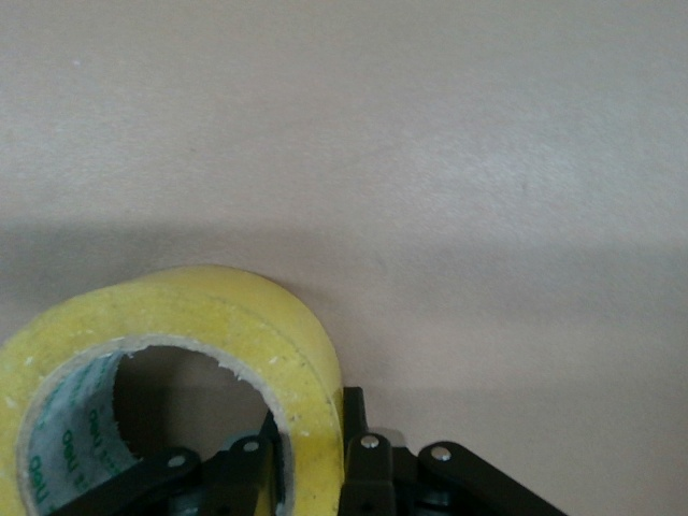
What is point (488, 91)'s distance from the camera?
0.160 m

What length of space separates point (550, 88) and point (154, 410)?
20.2cm

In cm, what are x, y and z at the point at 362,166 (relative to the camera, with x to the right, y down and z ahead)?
(0.6, -3.6, 16.1)

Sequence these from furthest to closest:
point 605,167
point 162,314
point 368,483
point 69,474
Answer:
1. point 605,167
2. point 69,474
3. point 162,314
4. point 368,483

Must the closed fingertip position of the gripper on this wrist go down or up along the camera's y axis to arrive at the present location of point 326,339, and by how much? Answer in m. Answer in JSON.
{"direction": "up", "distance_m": 0.029}

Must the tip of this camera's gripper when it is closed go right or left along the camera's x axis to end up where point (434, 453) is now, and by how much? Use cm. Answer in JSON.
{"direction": "right", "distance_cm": 3.4}

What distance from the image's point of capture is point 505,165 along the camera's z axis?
0.163 m

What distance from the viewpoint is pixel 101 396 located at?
15.6 centimetres

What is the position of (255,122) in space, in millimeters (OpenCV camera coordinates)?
(-35, -52, 158)

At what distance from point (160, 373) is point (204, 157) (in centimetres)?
8.7

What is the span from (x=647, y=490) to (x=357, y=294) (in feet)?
0.500

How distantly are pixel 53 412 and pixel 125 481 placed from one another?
4.4 cm

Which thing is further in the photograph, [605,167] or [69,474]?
[605,167]

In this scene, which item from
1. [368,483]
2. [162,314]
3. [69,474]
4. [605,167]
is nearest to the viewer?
[368,483]

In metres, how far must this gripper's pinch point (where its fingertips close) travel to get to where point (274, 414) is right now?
0.047

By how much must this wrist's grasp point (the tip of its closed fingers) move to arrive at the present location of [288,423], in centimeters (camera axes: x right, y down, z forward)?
(-0.6, -1.2, -4.3)

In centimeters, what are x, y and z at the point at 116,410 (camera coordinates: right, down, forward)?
(-9.2, 6.0, 16.5)

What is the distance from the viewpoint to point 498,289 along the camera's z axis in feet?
0.552

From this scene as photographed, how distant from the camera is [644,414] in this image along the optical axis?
0.176 metres

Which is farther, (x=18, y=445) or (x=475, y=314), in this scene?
(x=475, y=314)

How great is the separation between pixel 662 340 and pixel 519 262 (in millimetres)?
71

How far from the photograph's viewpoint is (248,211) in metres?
0.161

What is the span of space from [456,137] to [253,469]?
133 millimetres

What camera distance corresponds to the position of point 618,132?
6.44 inches

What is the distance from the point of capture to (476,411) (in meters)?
0.172

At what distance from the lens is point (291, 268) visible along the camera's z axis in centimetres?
16.4

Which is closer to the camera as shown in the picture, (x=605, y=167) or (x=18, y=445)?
(x=18, y=445)
